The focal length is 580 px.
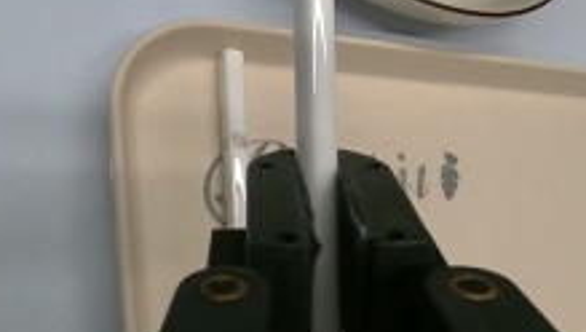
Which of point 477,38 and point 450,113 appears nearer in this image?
point 450,113

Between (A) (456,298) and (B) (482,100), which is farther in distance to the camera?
(B) (482,100)

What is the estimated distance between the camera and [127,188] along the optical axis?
6.44 inches

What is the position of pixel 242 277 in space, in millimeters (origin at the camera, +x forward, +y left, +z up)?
(72, 6, -14)

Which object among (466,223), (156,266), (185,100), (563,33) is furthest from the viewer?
(563,33)

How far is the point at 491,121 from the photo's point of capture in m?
0.243

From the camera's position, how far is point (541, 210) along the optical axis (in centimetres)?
23.6

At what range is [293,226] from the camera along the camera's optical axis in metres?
0.082

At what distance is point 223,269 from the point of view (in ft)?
0.239

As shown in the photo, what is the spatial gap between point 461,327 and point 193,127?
0.132 m

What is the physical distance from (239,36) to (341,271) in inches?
4.83

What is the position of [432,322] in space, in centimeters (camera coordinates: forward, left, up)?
(7.1, -1.7, -1.9)

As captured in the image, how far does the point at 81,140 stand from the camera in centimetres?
17.0

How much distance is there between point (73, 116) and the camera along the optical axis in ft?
0.565

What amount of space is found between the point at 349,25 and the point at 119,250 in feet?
0.442

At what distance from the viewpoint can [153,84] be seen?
18.3 cm

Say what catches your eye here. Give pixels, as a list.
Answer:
- thin white chopstick (319, 81)

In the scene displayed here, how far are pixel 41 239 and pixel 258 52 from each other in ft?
0.308
